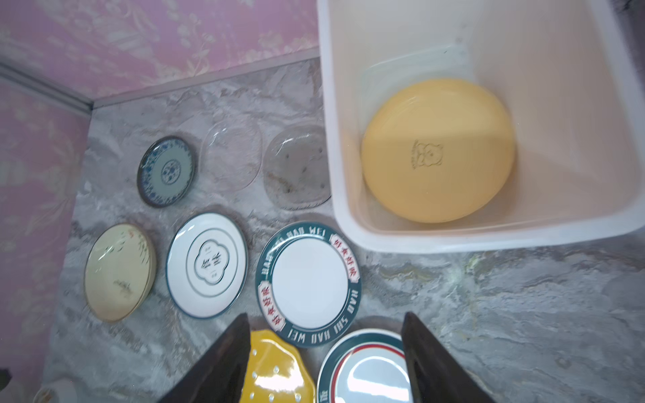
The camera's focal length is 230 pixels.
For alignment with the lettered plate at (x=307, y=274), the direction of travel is left.
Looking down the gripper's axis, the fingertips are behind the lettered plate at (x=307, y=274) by 224 millimeters.
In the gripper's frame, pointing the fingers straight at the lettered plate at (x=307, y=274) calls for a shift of 27 millimeters left and 190 millimeters down.
